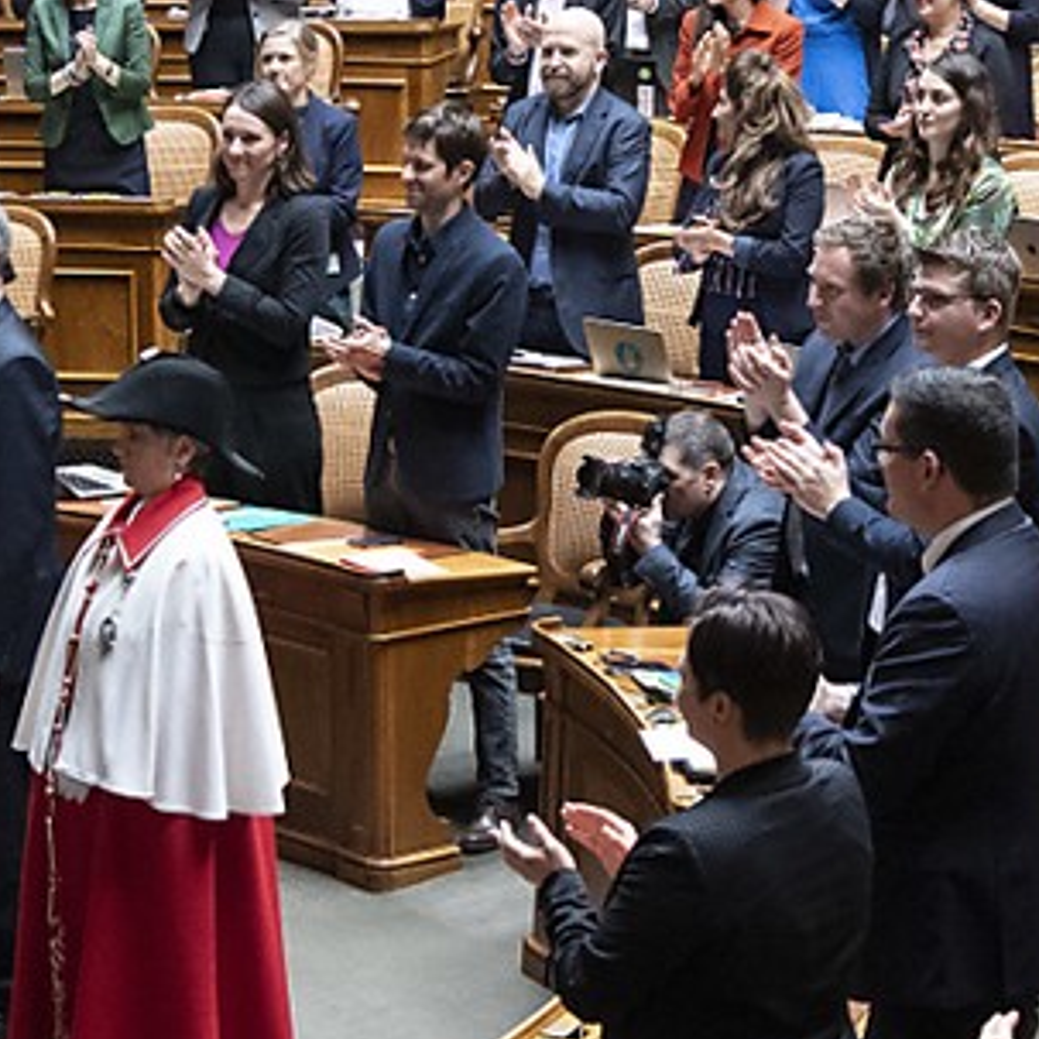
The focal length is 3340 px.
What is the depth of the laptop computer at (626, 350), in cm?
907.0
